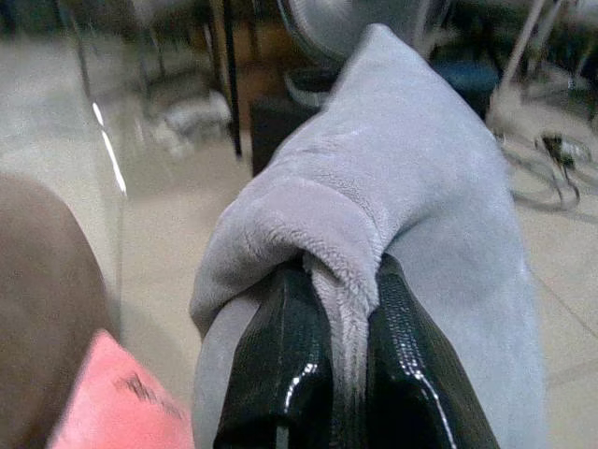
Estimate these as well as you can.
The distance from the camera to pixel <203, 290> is 121 mm.
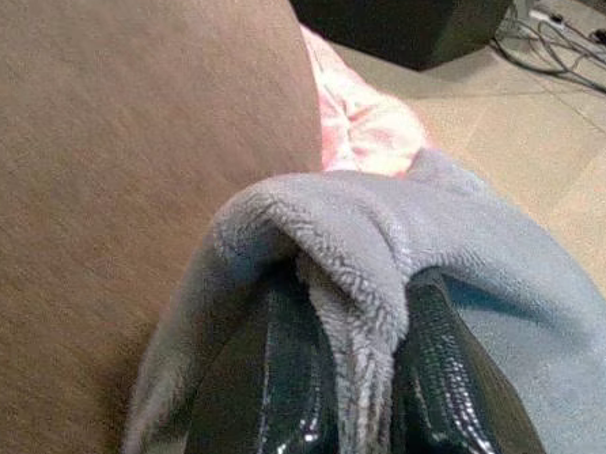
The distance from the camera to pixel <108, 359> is 123 mm.
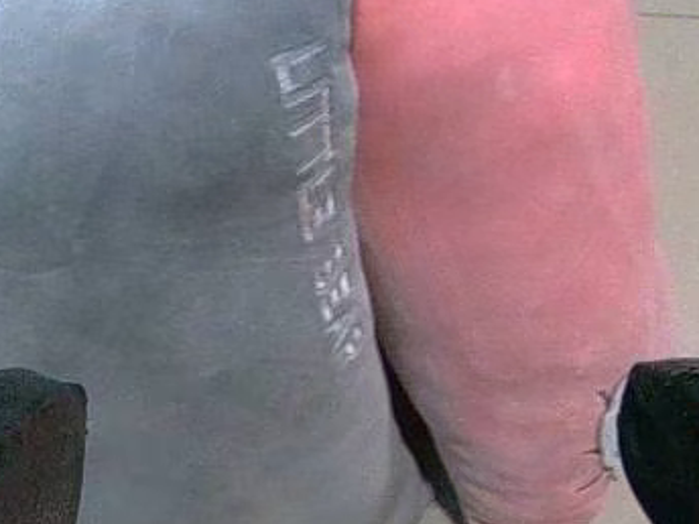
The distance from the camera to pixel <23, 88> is 248 mm.
